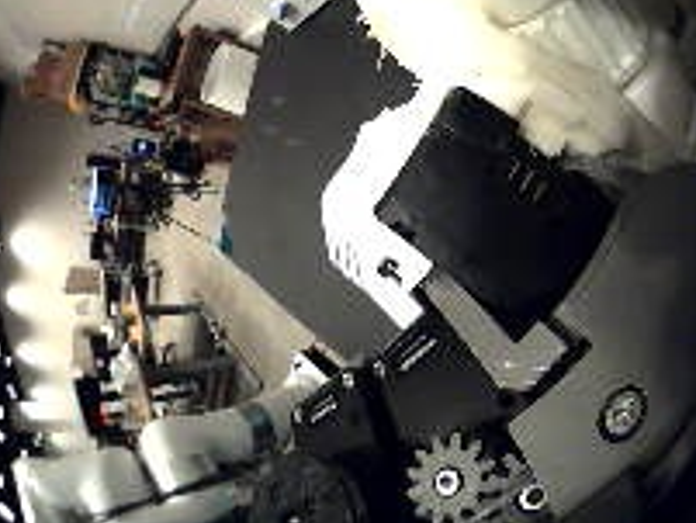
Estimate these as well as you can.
Prompt: Range to point (57, 188)?
[A] 3.0m
[B] 0.8m
[C] 1.6m
[D] 5.8m
Response: A

Prompt: Depth estimate for point (247, 25), please.
[A] 4.4m
[B] 0.9m
[C] 1.5m
[D] 2.6m
Response: B

Prompt: Is it more than 7m from the camera to point (43, 216)?
[A] No
[B] Yes
Response: A

Prompt: Need depth of point (181, 313) from the camera.
[A] 3.6m
[B] 2.3m
[C] 1.5m
[D] 1.0m
Response: B

Prompt: Find the distance between point (64, 133) and the camera.
[A] 2.8m
[B] 4.3m
Response: A

